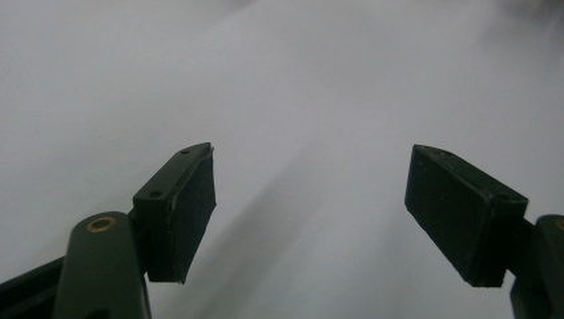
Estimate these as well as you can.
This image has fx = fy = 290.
<question>Identify whichever of the surface at (459, 43) and the surface at (60, 180) lies farther from the camera.</question>
<answer>surface at (459, 43)</answer>
<question>Identify whichever of the surface at (527, 189) and the surface at (88, 173) lies farther from the camera.</question>
<answer>surface at (527, 189)</answer>
<question>Identify whichever of the surface at (502, 177) and the surface at (198, 279) lies farther from the camera.</question>
<answer>surface at (502, 177)</answer>
<question>what is distance of the surface at (214, 133) to the camera
Measure in cm.</question>
<answer>16.3</answer>
